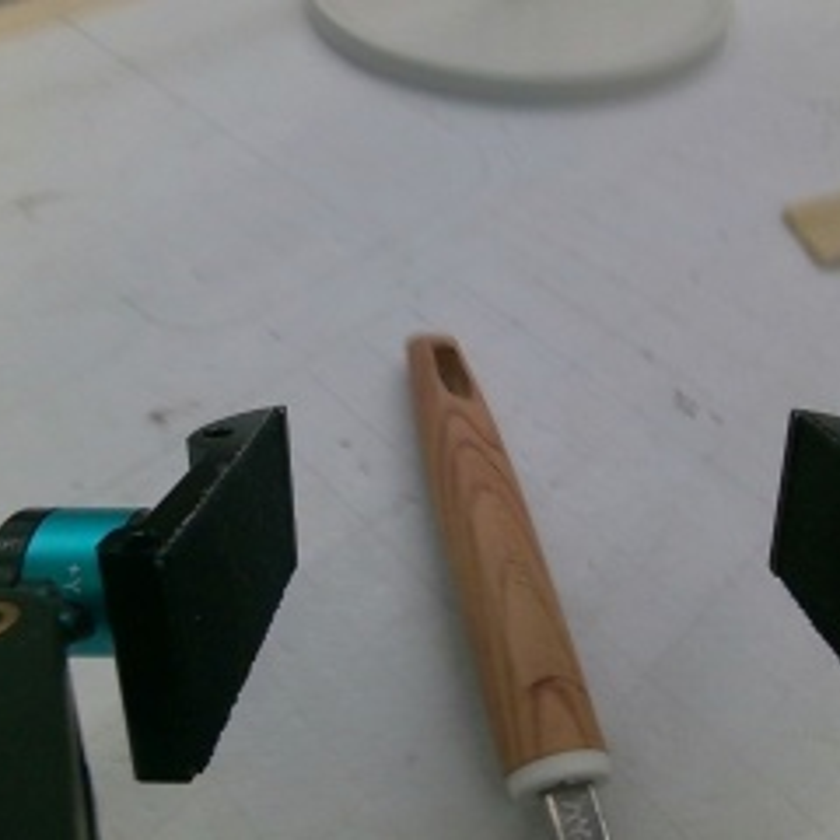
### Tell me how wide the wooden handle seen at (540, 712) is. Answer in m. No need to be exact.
Roughly 0.02 m

